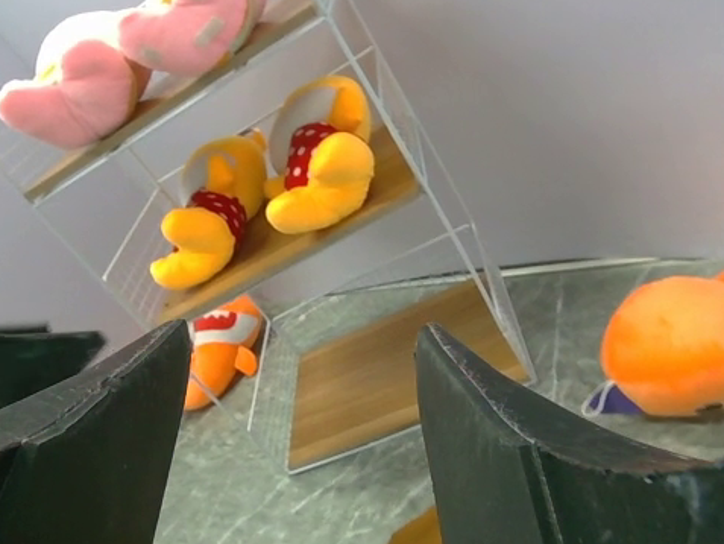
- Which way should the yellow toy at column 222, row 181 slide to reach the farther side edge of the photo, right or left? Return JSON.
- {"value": "right"}
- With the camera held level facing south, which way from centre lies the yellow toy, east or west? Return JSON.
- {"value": "east"}
